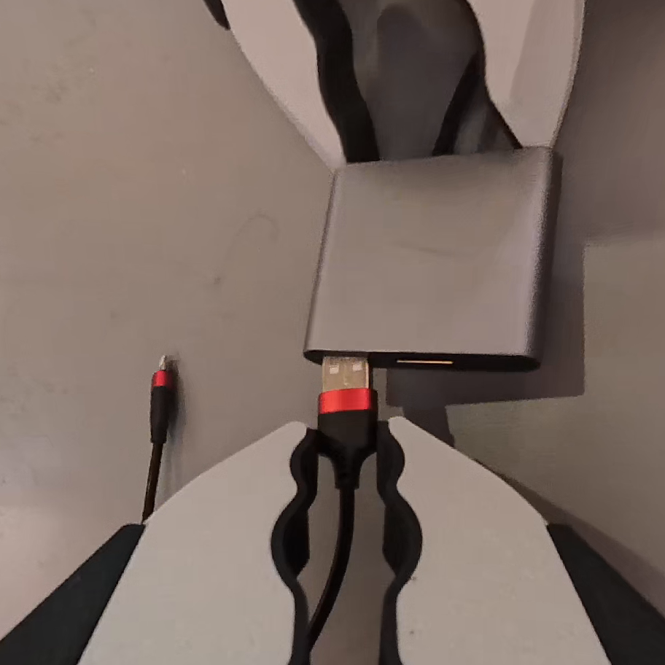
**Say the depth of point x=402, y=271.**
Around 147 millimeters.

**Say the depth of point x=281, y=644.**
Around 67 millimeters.

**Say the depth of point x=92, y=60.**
Around 309 millimeters.

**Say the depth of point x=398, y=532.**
Around 93 millimeters.

